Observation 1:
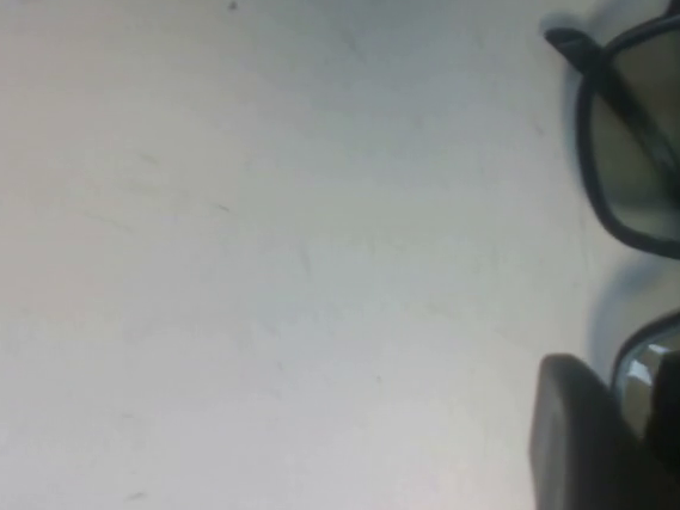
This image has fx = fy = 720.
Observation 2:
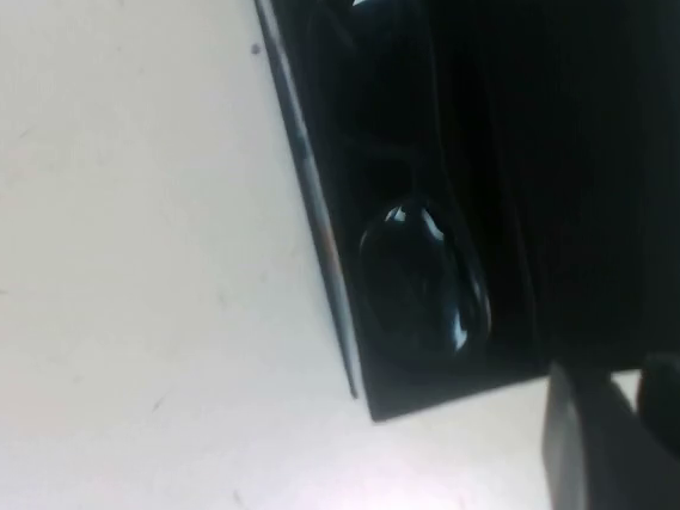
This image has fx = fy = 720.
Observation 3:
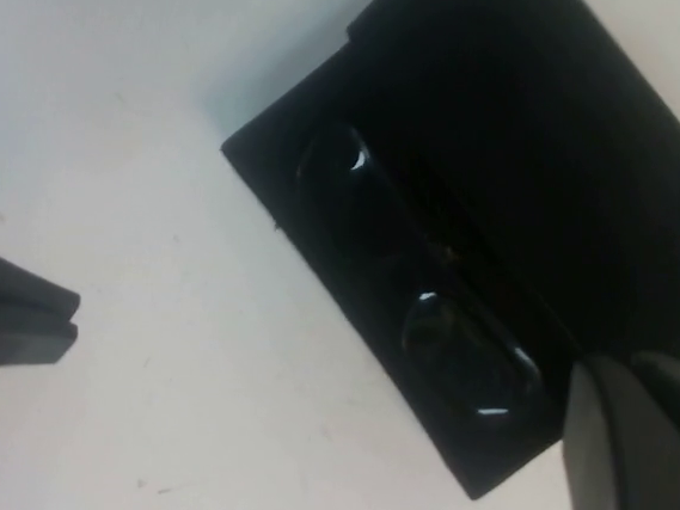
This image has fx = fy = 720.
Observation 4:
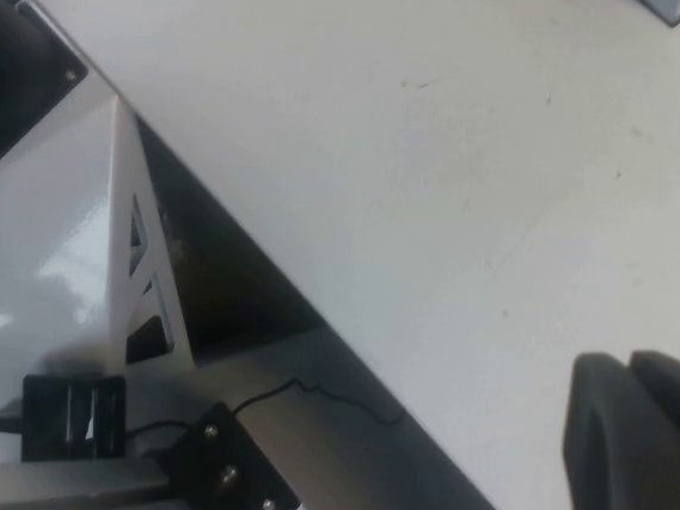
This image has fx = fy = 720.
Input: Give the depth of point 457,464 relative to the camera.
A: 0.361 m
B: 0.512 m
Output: A
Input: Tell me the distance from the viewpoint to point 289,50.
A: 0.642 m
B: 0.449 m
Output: B
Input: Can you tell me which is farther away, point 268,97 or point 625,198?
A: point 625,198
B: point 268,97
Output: B
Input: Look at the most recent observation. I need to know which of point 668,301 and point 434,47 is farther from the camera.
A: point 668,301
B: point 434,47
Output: B
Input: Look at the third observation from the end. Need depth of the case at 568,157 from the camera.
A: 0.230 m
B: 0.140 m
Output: A
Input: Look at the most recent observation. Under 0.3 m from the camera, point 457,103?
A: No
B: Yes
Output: A
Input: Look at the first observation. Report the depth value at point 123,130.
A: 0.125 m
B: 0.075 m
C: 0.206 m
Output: C
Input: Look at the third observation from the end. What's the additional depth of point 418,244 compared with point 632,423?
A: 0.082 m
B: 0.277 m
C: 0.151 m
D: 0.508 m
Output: C
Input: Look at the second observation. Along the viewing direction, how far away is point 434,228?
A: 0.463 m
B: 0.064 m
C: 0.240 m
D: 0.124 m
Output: C
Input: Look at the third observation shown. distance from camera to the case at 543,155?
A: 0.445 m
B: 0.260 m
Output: B
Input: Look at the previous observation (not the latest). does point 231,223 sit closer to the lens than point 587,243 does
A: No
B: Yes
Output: A
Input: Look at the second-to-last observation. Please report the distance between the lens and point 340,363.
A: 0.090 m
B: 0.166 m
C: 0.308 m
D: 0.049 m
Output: C
